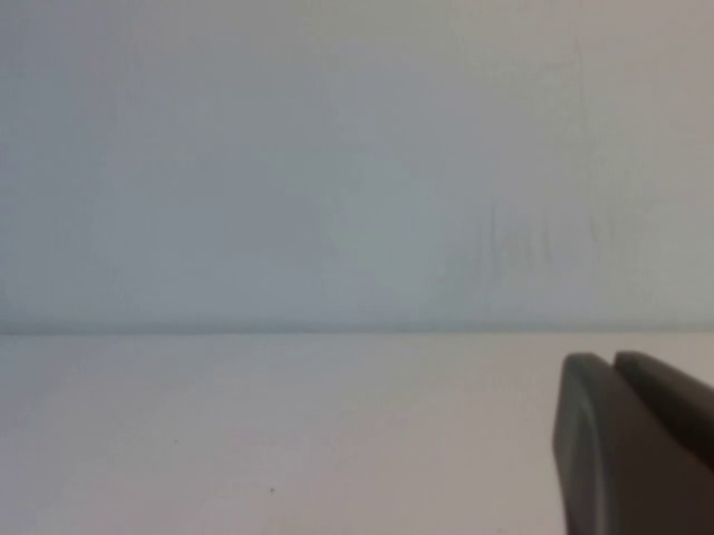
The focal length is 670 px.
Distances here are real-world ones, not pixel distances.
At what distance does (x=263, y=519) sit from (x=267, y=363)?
269 millimetres

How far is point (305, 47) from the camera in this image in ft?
2.230

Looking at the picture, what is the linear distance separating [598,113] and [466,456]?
13.41 inches

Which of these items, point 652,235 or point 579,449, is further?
point 652,235

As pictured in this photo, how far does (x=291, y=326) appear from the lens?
85.9cm

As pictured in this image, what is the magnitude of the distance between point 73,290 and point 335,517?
0.549 meters

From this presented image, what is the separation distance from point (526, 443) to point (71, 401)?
50.2 cm

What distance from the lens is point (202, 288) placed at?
0.866 meters

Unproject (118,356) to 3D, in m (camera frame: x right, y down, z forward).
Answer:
(-0.300, 0.094, 0.865)

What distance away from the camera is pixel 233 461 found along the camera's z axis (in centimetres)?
62.4

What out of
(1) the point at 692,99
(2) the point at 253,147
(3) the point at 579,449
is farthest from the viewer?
(2) the point at 253,147

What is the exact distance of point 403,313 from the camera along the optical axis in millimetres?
807

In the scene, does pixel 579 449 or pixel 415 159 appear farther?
pixel 415 159

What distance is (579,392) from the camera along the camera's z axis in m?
0.107

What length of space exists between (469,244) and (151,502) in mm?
409

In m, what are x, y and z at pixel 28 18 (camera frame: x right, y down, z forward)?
(-0.350, -0.284, 0.731)

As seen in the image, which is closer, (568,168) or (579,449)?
(579,449)

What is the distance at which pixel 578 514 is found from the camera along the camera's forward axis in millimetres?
108

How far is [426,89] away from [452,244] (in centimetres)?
17.1

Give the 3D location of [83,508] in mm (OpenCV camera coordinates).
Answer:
(-233, 195, 586)

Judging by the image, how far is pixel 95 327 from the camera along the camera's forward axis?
3.065 ft

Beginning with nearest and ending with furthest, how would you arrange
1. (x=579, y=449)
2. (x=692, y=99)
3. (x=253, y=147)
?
(x=579, y=449) → (x=692, y=99) → (x=253, y=147)

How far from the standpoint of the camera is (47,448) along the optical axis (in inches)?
27.06
